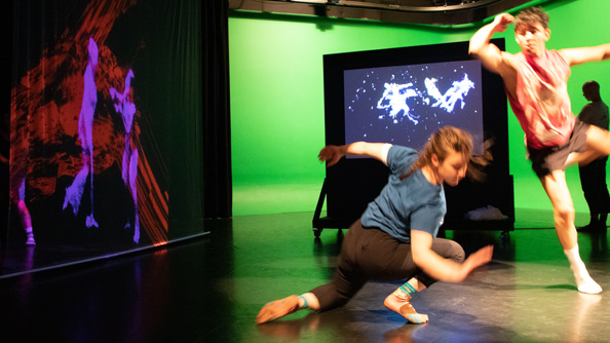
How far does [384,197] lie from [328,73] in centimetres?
412

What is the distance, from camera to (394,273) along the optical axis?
252cm

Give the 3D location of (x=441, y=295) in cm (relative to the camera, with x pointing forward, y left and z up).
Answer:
(332, -82, -74)

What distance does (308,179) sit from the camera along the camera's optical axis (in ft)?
32.4

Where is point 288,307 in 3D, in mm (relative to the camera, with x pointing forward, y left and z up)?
(2667, 82, -656)

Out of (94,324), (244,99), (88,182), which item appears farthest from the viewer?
(244,99)

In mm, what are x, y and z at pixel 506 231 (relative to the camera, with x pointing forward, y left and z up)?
(5708, -2089, -621)

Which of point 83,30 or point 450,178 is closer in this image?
point 450,178

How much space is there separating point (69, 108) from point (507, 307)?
3384 mm

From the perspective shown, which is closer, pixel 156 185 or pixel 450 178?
pixel 450 178

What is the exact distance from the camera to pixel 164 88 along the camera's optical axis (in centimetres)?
549

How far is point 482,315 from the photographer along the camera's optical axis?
2.83 metres

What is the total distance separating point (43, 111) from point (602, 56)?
3.68 m

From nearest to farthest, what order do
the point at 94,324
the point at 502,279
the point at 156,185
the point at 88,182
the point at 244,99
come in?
the point at 94,324 < the point at 502,279 < the point at 88,182 < the point at 156,185 < the point at 244,99

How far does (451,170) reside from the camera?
231 cm

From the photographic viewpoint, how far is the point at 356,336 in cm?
249

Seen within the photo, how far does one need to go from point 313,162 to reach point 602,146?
6930 millimetres

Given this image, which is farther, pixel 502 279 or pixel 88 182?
pixel 88 182

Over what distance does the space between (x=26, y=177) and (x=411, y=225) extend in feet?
9.46

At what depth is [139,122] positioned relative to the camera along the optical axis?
200 inches

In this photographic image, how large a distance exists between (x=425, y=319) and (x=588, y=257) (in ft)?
8.43

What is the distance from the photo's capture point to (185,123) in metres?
5.87

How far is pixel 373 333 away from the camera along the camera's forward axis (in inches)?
99.8
